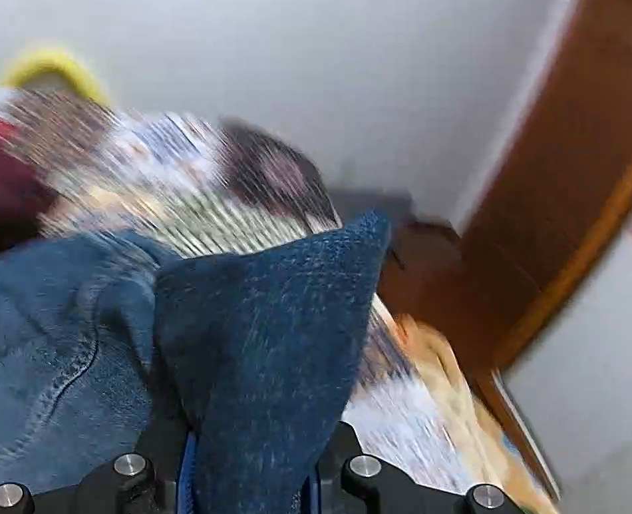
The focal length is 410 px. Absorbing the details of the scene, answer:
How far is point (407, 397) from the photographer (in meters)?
0.400

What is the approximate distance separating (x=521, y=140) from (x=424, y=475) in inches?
79.17

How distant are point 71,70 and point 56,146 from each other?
2.650 feet

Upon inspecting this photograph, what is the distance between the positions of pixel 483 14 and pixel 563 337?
137.5 centimetres

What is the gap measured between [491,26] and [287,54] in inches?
39.54

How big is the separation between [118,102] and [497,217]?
184.3 cm

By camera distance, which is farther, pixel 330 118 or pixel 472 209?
pixel 472 209

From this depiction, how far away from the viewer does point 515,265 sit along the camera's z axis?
6.225ft

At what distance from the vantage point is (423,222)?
228.2 centimetres

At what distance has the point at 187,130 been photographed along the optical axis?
2.175ft

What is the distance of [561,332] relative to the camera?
110.9cm

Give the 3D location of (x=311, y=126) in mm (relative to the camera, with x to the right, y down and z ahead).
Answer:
(-6, -531, 1608)

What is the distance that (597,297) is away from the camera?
100.6 cm

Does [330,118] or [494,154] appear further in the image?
[494,154]

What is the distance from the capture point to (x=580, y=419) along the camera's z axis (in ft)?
3.274

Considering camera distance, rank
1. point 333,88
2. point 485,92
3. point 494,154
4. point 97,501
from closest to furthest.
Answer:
point 97,501 → point 333,88 → point 485,92 → point 494,154

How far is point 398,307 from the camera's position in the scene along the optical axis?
62.15 inches

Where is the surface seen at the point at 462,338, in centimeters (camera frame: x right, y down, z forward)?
(62.1, 32.6, 161.0)

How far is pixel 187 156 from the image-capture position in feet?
2.065

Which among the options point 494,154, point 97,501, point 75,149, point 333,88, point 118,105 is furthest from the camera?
point 494,154

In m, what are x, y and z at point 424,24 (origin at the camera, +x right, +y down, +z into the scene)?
(0.479, -0.952, 1.458)

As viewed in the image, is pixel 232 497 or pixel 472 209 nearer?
pixel 232 497

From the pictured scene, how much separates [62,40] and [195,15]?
17.72 inches
